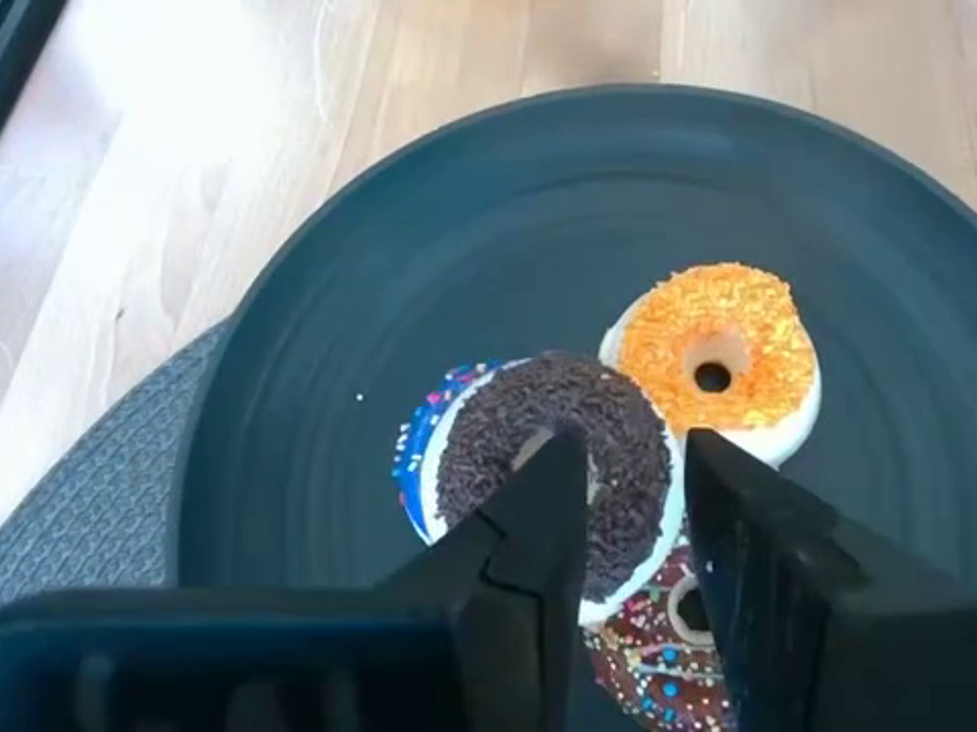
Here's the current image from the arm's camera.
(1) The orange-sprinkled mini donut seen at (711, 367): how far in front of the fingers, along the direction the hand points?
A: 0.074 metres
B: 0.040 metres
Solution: B: 0.040 metres
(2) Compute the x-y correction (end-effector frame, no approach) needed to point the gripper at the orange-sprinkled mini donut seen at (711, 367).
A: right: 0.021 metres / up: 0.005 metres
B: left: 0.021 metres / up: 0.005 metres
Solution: A: right: 0.021 metres / up: 0.005 metres
